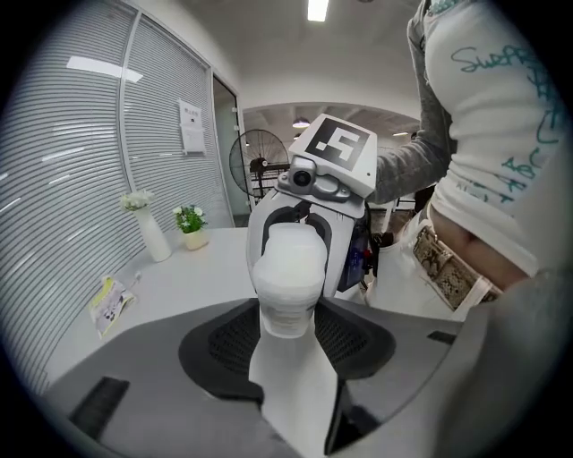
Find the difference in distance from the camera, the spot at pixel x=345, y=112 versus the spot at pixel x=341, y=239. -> 2635 mm
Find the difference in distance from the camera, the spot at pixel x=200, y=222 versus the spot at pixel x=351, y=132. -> 395 mm
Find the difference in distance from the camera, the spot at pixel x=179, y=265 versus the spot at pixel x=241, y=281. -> 70 mm
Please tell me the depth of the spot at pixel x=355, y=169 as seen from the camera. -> 114 mm
